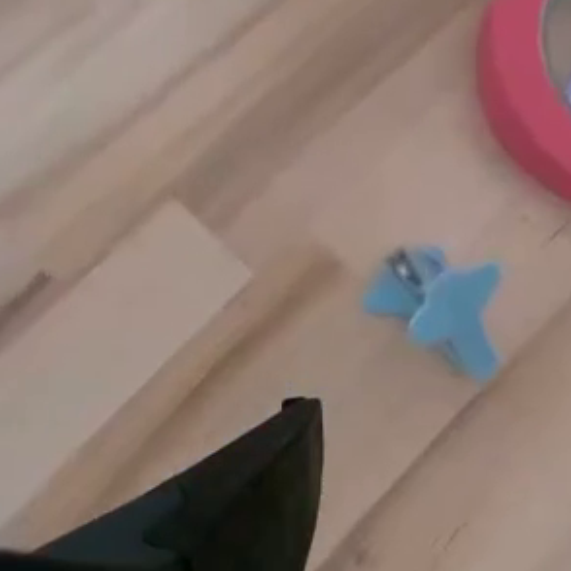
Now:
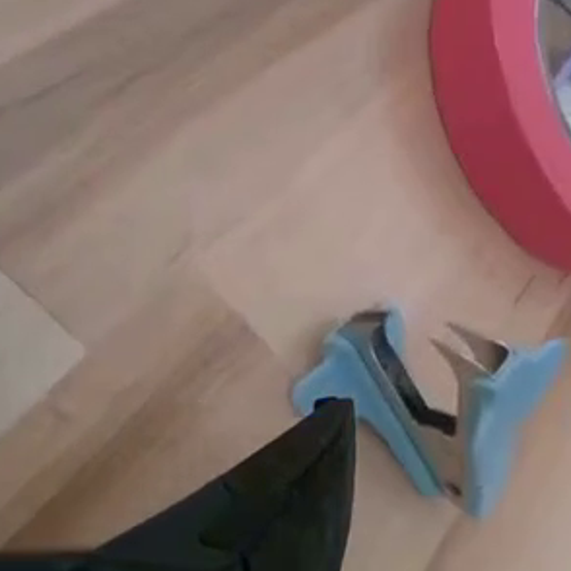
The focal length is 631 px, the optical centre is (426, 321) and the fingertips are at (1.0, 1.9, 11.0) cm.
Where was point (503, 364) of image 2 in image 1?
[435, 279]
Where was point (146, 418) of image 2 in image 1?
[283, 310]
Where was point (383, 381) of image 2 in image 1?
[411, 293]
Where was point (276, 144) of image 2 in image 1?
[362, 152]
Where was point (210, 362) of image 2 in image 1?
[321, 277]
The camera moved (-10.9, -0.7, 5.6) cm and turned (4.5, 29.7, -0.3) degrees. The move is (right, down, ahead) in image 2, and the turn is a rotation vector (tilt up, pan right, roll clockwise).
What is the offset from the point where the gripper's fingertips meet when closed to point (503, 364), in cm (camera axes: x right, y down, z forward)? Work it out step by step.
Match in image 1: (435, 279)
Lens distortion: small
Without the rotation = (435, 279) rotated by (-4.5, -29.7, 0.3) degrees = (78, 327)
Parallax in x = 78 − 503 = -425 px
Pixels from centre = 78 − 426 = -348 px
Depth = (focal length × move right − pixels from centre × move ahead) ÷ parallax = (631 × (-10.9) − (-348) × 5.6) ÷ (-425) = (-6877.9 − (-1948.8)) ÷ (-425) = -4929.1 ÷ (-425) = 11.6 cm
Right of the camera = (x − centre x) × depth ÷ focal length = (503 − 426) × 11.6 ÷ 631 = 1.4 cm
Down from the camera = (y − centre y) × depth ÷ focal length = (364 − 321) × 11.6 ÷ 631 = 0.8 cm
Offset = (right, down, depth) − fingertips = (1.4, 0.8, 11.6) − (1.0, 1.9, 11.0) = (0.4, -1.1, 0.6) cm
Between the fingers? maybe
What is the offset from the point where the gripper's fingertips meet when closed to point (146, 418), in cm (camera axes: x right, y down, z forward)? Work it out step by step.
Match in image 1: (283, 310)
Lens distortion: small
Without the rotation = (283, 310) rotated by (-4.5, -29.7, 0.3) degrees = (-153, 363)
Parallax in x = -153 − 146 = -299 px
Pixels from centre = -153 − 426 = -579 px
Depth = (focal length × move right − pixels from centre × move ahead) ÷ parallax = (631 × (-10.9) − (-579) × 5.6) ÷ (-299) = (-6877.9 − (-3242.4)) ÷ (-299) = -3635.5 ÷ (-299) = 12.2 cm
Right of the camera = (x − centre x) × depth ÷ focal length = (146 − 426) × 12.2 ÷ 631 = -5.4 cm
Down from the camera = (y − centre y) × depth ÷ focal length = (418 − 321) × 12.2 ÷ 631 = 1.9 cm
Offset = (right, down, depth) − fingertips = (-5.4, 1.9, 12.2) − (1.0, 1.9, 11.0) = (-6.4, 0.0, 1.2) cm
Between the fingers? no
